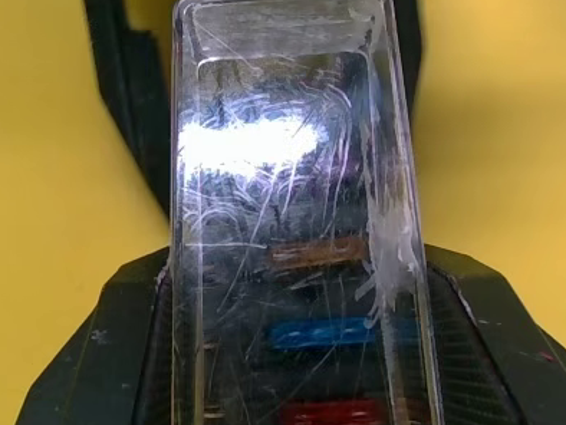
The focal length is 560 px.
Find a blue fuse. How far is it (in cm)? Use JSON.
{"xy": [299, 335], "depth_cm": 8.5}
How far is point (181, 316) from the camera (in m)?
0.084
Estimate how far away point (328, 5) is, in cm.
9.3
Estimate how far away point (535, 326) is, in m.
0.069
